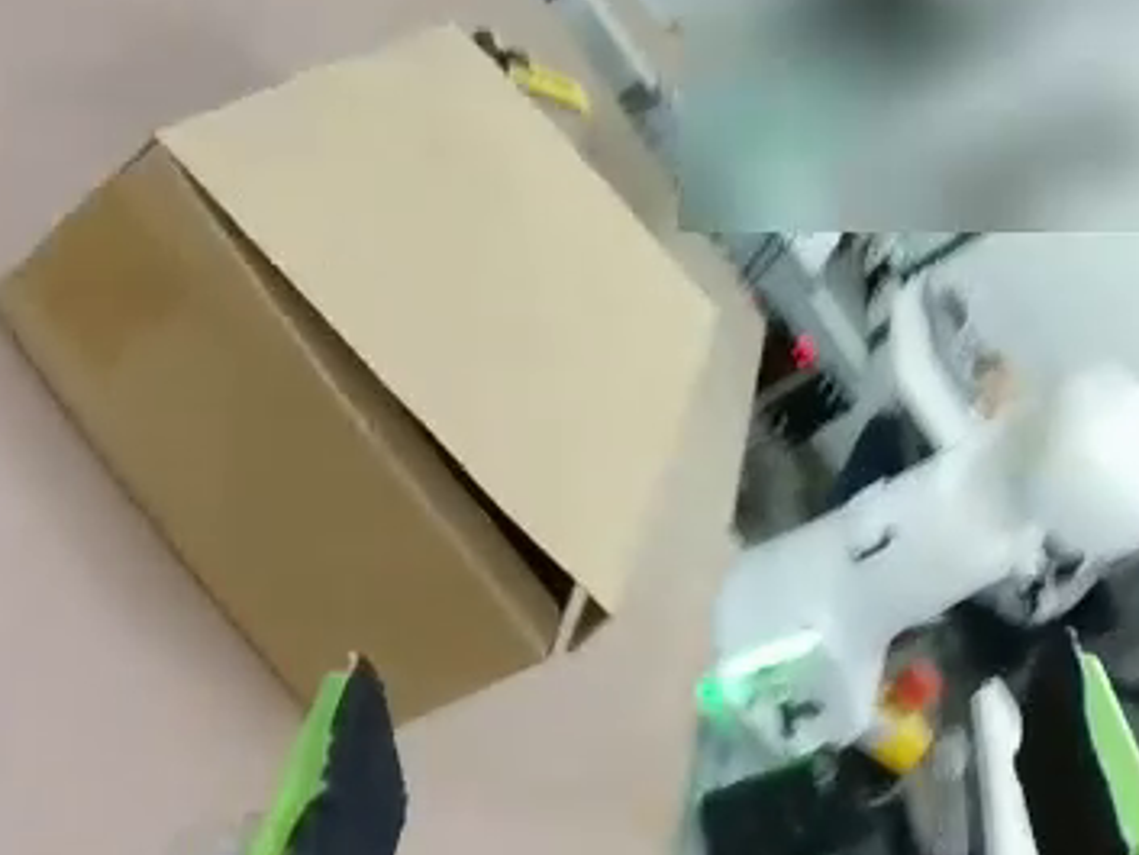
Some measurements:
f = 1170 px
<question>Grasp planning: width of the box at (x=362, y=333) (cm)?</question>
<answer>18.2 cm</answer>
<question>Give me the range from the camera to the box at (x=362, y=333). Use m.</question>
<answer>0.313 m</answer>
